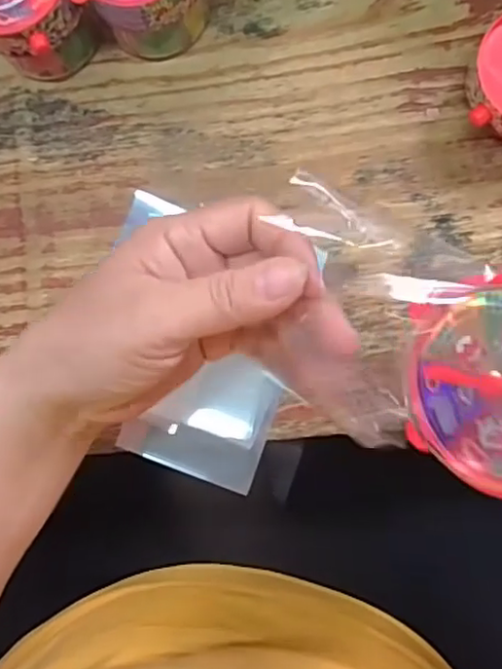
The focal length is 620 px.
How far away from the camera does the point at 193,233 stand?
0.23 meters

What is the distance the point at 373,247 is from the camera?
34.8cm

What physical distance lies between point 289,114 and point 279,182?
0.133 feet

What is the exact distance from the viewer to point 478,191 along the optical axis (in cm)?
34.4

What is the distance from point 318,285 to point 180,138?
0.18m

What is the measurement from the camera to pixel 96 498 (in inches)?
19.76

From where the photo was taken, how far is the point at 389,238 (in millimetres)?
348

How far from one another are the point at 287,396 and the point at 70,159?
190mm

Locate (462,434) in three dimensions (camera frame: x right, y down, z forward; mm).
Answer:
(66, 30, 203)

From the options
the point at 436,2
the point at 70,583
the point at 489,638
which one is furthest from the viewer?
the point at 70,583

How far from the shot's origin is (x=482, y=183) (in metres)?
0.34

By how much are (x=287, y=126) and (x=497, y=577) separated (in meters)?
0.30

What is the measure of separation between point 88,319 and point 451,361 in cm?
12.6

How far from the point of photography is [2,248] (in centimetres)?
36.2

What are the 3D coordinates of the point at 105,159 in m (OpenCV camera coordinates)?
(-0.088, -0.107, 0.359)

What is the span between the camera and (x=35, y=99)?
359 millimetres

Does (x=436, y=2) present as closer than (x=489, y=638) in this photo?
Yes

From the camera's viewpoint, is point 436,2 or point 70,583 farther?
point 70,583

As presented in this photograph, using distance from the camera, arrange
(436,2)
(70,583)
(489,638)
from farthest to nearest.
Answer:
(70,583) → (489,638) → (436,2)

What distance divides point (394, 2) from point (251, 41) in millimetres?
85

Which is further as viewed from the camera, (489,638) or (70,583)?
(70,583)

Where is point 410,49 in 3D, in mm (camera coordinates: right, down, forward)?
(91, -166, 344)

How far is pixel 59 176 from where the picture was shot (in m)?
0.36
